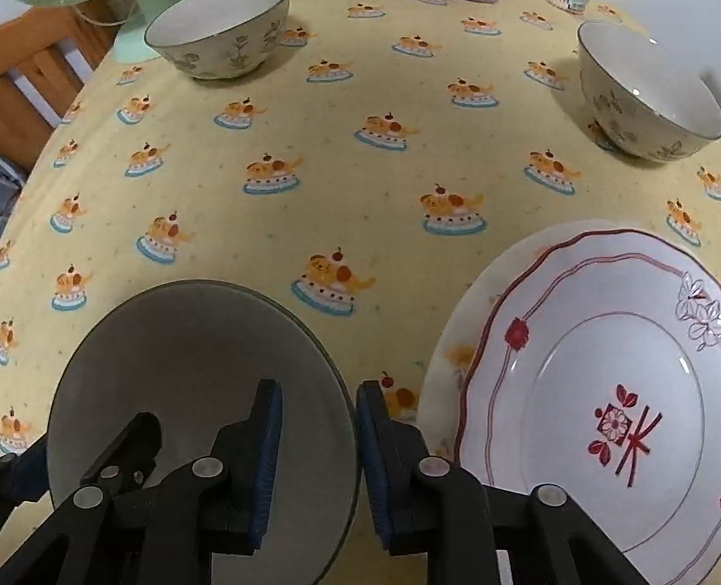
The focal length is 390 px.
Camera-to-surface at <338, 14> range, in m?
0.324 m.
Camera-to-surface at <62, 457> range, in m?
0.112 m.
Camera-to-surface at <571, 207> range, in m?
0.218 m.
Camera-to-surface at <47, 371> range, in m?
0.195 m.
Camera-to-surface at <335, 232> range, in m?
0.220 m.
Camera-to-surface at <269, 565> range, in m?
0.101 m.
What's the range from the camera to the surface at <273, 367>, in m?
0.127 m.
